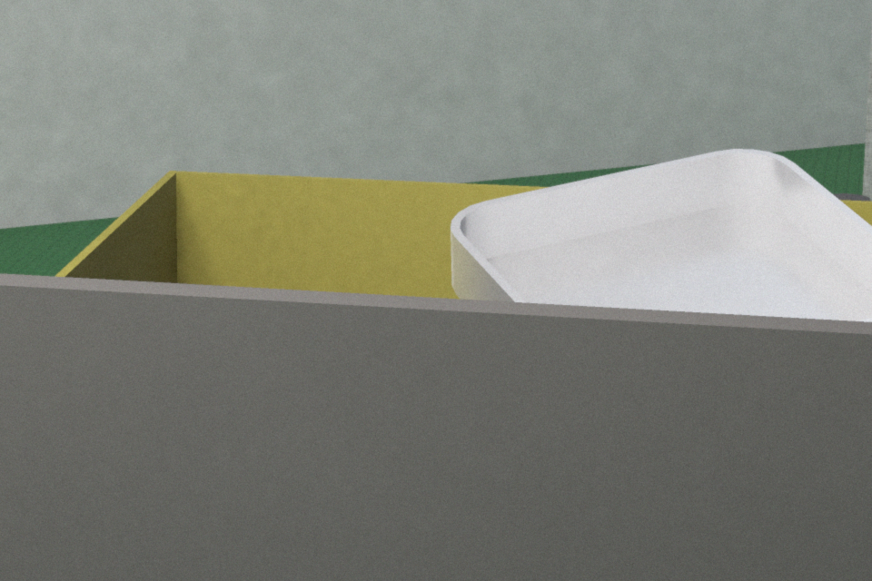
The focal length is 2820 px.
In camera coordinates, point [368, 291] has a depth of 6.2 feet.
In camera coordinates, point [84, 93] has a depth of 16.9 feet.
In camera coordinates, point [429, 173] has a depth of 18.1 feet.
In camera coordinates, point [403, 413] has a depth of 4.0 feet.
In camera coordinates, point [663, 411] has a depth of 4.0 feet.
In camera coordinates, point [224, 167] has a depth of 17.4 feet.
From the viewpoint of this photo, point [433, 245] is 6.2 feet away.
The straight-line distance between point [403, 413] and point [433, 245] is 2.1 feet.
